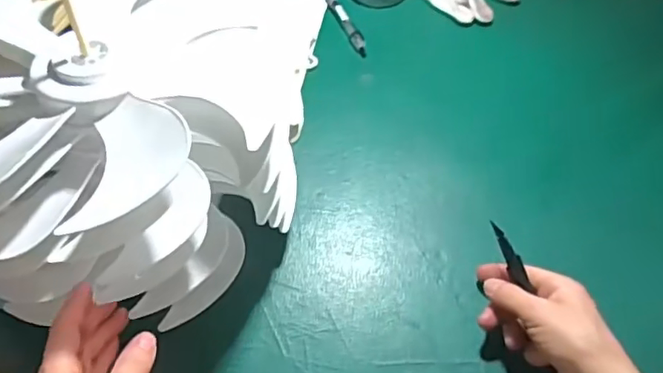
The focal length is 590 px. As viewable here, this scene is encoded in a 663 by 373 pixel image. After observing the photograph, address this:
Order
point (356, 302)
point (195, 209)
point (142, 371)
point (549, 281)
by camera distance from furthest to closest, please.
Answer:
1. point (356, 302)
2. point (549, 281)
3. point (195, 209)
4. point (142, 371)

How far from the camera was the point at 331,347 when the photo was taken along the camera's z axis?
1.540ft

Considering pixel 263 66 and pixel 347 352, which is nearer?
pixel 347 352

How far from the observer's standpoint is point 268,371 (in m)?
0.46

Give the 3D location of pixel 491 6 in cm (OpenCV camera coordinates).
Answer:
(18.6, -21.0, 69.4)

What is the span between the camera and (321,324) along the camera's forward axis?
48.0cm

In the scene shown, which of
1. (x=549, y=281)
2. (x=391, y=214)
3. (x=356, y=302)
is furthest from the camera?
(x=391, y=214)

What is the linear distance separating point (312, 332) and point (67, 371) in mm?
199

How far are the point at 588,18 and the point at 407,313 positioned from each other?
447 millimetres

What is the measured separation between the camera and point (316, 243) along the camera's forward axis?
0.52 m

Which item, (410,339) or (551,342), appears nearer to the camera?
(551,342)

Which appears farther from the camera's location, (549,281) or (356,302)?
(356,302)

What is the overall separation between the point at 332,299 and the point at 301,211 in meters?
0.09

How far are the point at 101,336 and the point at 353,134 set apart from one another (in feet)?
1.02

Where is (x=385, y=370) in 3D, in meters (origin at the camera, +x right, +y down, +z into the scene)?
(0.042, 0.142, 0.460)

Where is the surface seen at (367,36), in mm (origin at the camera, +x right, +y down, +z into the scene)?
(40, -170, 669)

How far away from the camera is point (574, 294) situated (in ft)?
1.40

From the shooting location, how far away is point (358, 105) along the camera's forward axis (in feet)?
2.03

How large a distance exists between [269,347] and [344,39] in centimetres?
35.7

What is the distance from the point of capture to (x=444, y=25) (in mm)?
685

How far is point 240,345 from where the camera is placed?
47.0cm

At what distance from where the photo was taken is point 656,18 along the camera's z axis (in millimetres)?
692

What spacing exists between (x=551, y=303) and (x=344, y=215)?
195mm
